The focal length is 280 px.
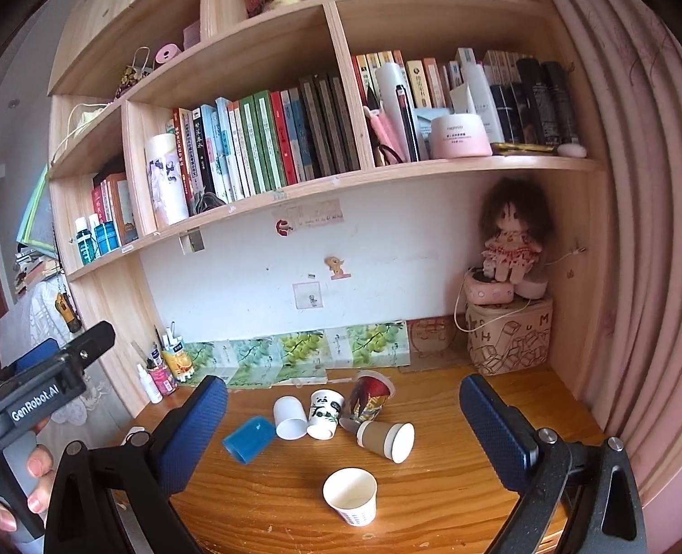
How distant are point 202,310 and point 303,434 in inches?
19.60

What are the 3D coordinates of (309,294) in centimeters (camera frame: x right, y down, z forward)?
(-8.2, 4.6, 72.1)

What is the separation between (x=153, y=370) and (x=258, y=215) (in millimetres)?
569

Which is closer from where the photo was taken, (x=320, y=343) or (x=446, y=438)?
(x=446, y=438)

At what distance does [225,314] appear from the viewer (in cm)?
77.6

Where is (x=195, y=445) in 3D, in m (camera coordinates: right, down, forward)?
(-0.050, 0.056, 0.073)

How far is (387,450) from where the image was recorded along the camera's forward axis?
0.39 m

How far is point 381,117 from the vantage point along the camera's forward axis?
0.34 metres

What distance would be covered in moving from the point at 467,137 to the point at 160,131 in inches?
22.13

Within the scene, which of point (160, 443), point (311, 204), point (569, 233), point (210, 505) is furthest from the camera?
point (311, 204)

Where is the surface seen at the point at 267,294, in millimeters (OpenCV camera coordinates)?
(-199, 45, 737)

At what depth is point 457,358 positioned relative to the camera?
656 mm

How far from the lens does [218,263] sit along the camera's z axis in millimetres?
733

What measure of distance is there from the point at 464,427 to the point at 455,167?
0.45m

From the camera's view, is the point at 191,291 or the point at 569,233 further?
the point at 191,291

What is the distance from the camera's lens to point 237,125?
462 millimetres

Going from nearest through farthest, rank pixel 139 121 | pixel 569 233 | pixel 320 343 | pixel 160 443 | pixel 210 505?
pixel 160 443 → pixel 210 505 → pixel 139 121 → pixel 569 233 → pixel 320 343

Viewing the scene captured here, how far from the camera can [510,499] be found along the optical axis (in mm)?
261

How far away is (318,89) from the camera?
428 millimetres

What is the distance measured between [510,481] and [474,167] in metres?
0.34

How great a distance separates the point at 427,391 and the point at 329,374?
266 mm

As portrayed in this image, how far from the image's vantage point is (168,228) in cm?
38.6

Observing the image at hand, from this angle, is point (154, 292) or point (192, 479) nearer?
point (192, 479)
